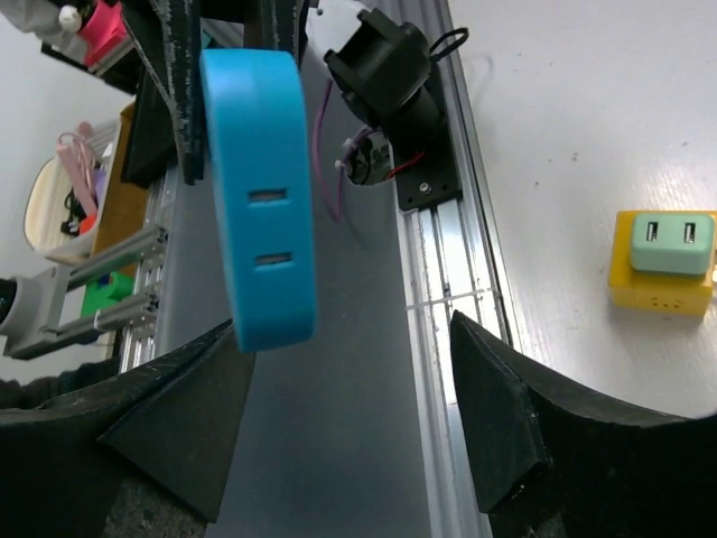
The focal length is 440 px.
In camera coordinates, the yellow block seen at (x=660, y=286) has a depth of 287 mm.
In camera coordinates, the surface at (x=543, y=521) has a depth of 72 mm.
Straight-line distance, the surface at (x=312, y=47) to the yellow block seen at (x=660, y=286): 601 mm.
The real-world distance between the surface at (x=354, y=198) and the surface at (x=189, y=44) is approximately 423 mm.
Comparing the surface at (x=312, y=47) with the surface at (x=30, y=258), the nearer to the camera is the surface at (x=312, y=47).
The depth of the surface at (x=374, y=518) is 392 mm.
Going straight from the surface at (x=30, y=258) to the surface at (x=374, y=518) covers 1256 mm.
